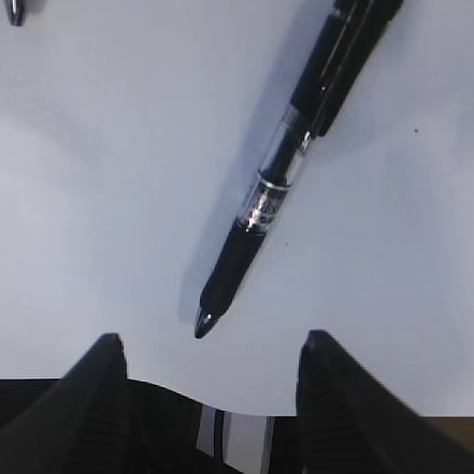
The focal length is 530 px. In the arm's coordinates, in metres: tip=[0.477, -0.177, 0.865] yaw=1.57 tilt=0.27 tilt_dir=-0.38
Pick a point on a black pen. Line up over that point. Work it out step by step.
Black pen: at (356, 24)
Spot straight below the gripper: (226, 184)
Offset right in the image ≈ 0.032 m
Offset up in the image ≈ 0.054 m
Image right, in the arm's axes = (cos(yaw), sin(yaw)) = (cos(1.57), sin(1.57)) = (0.001, 1.000)
Image up, in the arm's axes = (-sin(yaw), cos(yaw)) = (-1.000, 0.001)
Move = offset right * image right + offset up * image up = 0.032 * (0.001, 1.000) + 0.054 * (-1.000, 0.001) = (-0.054, 0.032) m
Target = tip + move = (0.477, -0.177) + (-0.054, 0.032) = (0.423, -0.145) m
Length of the move = sqrt((-0.054)^2 + 0.032^2) = 0.063 m
Already lined up (within 0.02 m)? 0.063 >= 0.02, so no
